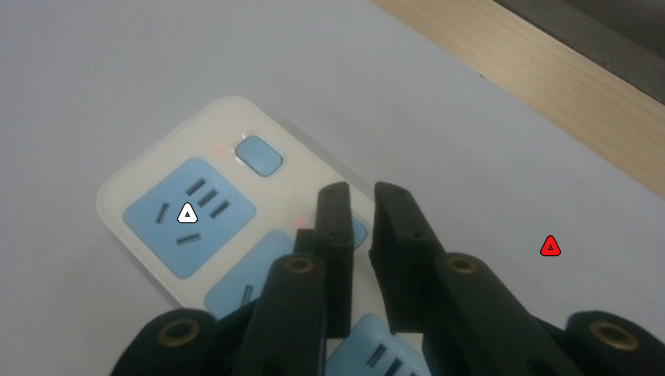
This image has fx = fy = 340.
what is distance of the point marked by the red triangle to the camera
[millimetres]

162 millimetres

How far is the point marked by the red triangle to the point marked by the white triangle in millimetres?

161 millimetres

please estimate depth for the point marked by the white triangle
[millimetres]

121 millimetres

